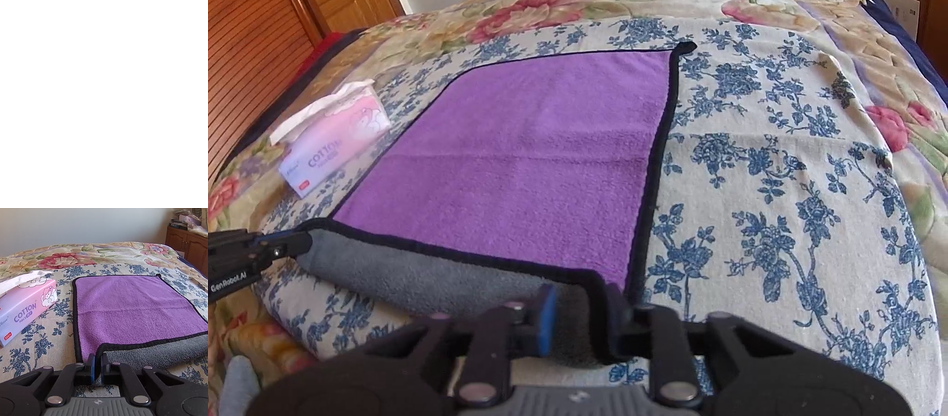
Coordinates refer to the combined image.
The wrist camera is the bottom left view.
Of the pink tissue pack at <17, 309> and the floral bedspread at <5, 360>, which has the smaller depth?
the floral bedspread
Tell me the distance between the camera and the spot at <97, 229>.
~56.9 inches
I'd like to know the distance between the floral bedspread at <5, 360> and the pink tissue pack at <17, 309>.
~3.2 inches
